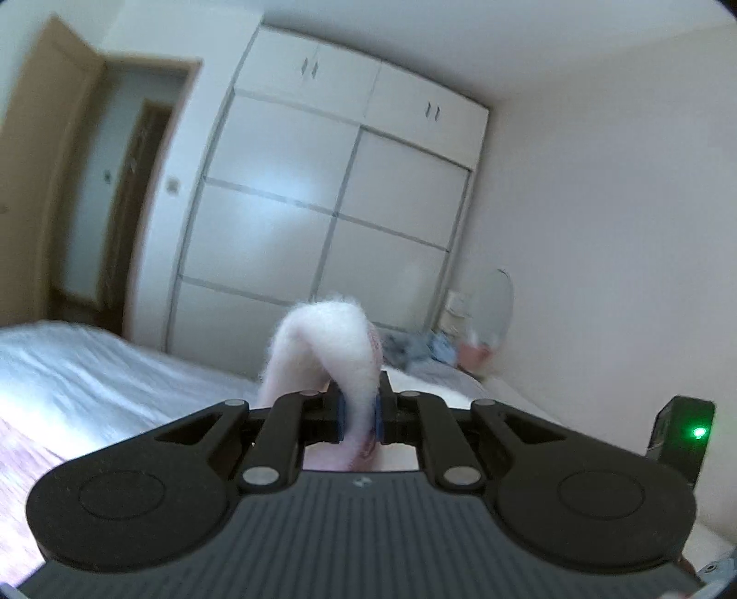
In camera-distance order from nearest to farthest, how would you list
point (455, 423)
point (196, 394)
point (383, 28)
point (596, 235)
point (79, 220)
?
point (455, 423) → point (196, 394) → point (596, 235) → point (383, 28) → point (79, 220)

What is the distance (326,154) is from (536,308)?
1573 millimetres

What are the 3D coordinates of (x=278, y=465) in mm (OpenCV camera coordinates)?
(-17, 36, 64)

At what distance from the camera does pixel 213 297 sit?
2046 millimetres

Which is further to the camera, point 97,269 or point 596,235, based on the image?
point 97,269

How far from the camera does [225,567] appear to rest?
0.035 meters

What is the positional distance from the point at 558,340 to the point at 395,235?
4.246ft

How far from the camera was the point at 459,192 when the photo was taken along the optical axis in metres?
2.386

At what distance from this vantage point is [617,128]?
1.200 m

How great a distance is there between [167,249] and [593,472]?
2.251 m

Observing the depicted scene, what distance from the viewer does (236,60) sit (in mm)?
1788

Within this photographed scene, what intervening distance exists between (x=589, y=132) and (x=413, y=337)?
1569 millimetres

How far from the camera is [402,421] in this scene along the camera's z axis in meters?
0.096

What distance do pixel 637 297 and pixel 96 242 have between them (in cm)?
381.8

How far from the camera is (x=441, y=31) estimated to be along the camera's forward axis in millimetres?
1614

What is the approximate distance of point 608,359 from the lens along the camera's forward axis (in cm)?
111.9

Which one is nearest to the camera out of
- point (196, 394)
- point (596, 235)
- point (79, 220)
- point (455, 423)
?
point (455, 423)

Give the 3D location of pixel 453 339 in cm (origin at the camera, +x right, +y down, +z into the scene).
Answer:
(57.2, 27.2, 202.8)

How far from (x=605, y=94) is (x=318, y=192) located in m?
1.873

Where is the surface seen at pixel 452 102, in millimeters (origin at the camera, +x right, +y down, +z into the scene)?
(695, -1445, 2212)

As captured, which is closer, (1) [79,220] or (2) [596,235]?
(2) [596,235]

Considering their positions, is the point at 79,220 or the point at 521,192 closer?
the point at 521,192

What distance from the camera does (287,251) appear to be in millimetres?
2131
